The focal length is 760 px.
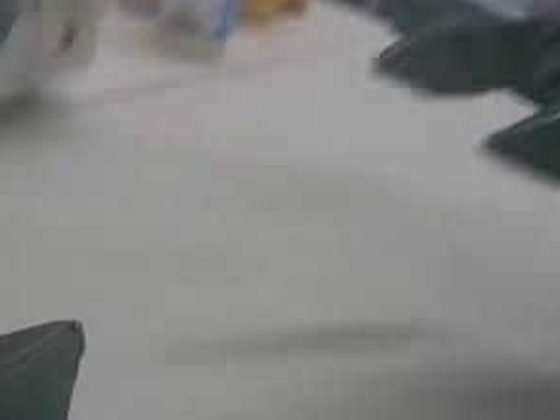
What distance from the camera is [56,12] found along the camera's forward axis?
0.391 metres

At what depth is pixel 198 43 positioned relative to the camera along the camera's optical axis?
517 mm

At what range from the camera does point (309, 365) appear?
0.275 m

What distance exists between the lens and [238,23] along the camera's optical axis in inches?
22.66

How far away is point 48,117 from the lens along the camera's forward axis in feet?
1.215

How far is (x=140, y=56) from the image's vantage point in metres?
0.478

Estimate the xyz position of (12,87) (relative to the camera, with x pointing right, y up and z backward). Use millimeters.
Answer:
(-127, 58, -370)

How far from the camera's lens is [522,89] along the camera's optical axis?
0.298 metres

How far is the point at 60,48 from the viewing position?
40.0 cm

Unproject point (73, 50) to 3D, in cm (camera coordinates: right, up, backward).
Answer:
(-10.8, 8.3, -41.2)

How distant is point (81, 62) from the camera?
16.50 inches

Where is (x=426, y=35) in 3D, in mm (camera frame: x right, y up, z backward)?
(58, 68, -309)
